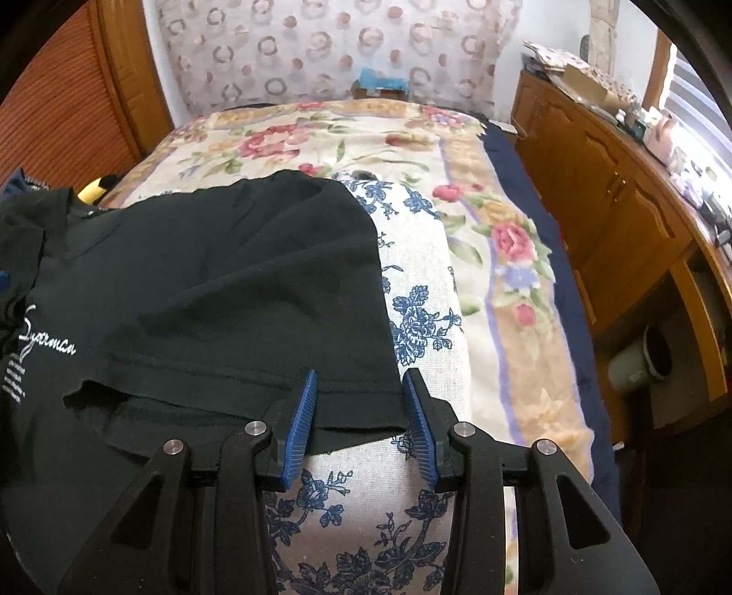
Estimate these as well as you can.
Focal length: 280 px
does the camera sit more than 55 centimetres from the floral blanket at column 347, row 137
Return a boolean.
true
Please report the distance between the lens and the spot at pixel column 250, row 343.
As far as I can tell, the spot at pixel column 250, row 343 is 13.1 centimetres from the camera.
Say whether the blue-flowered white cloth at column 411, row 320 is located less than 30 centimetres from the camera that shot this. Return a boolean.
true
